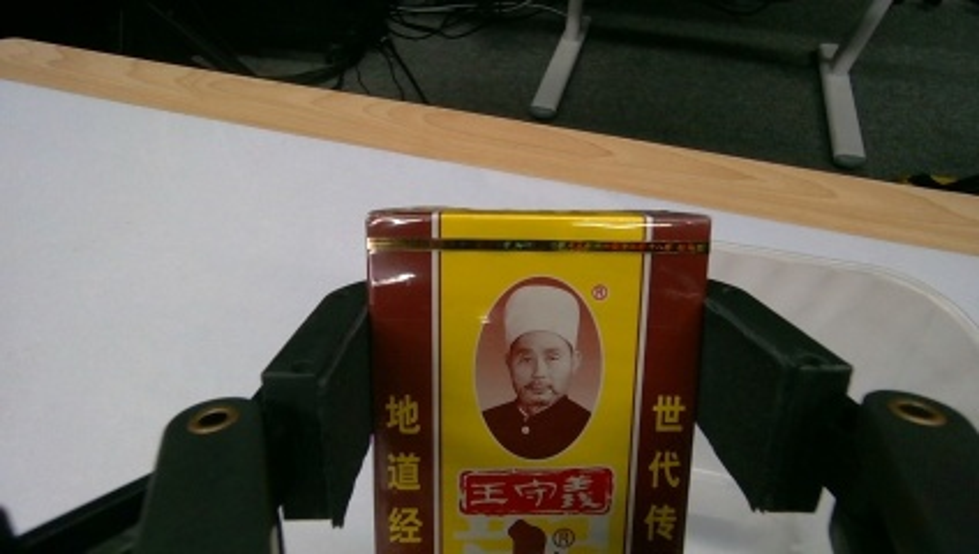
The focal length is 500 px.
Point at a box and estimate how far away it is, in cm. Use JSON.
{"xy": [539, 305], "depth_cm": 8.4}
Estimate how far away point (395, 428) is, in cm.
8.7
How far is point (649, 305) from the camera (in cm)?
8.4
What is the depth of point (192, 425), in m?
0.063
